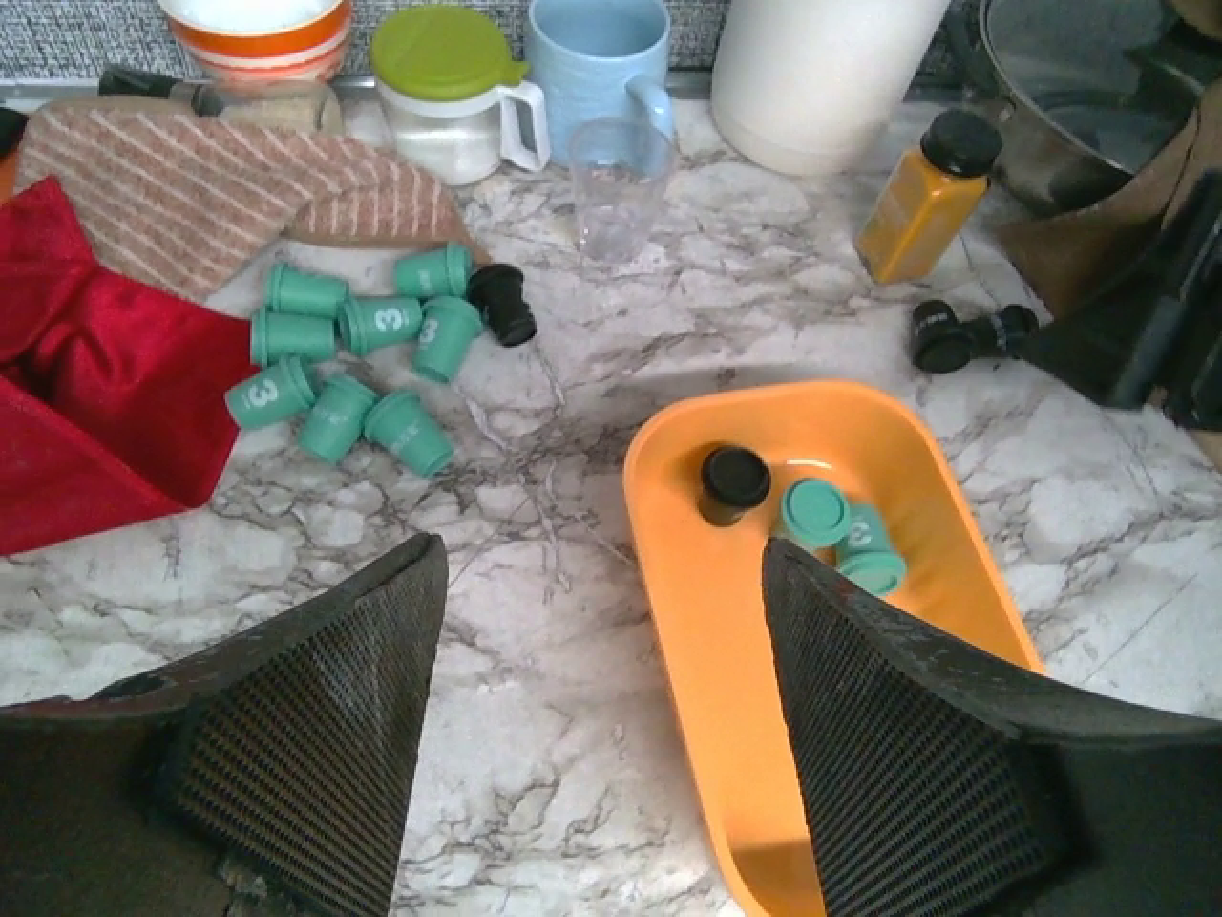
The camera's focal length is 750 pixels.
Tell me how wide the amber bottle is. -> 0.053 meters.
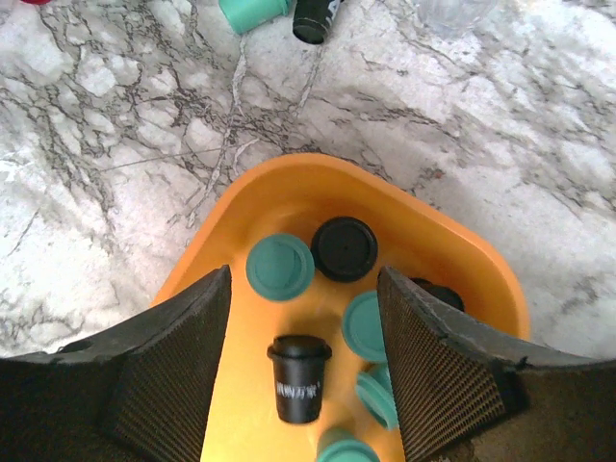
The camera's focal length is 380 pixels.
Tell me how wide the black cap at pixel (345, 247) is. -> 0.035 meters.
